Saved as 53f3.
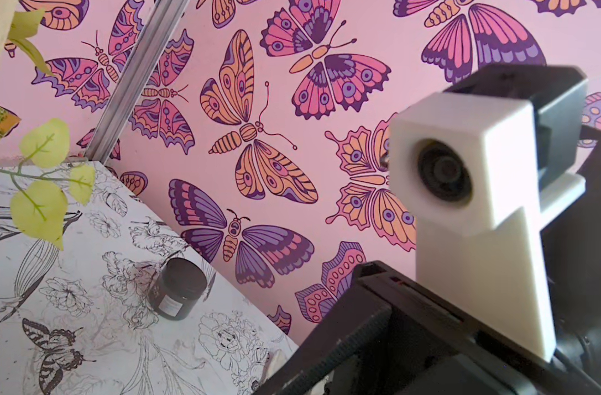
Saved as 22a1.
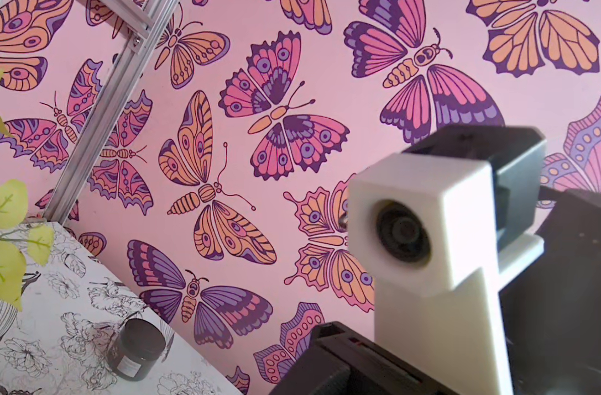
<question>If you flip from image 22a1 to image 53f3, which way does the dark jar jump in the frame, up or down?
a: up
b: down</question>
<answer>a</answer>
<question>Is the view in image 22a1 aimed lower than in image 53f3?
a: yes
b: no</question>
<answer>b</answer>
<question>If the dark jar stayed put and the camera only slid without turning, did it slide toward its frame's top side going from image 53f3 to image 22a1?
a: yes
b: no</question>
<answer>a</answer>
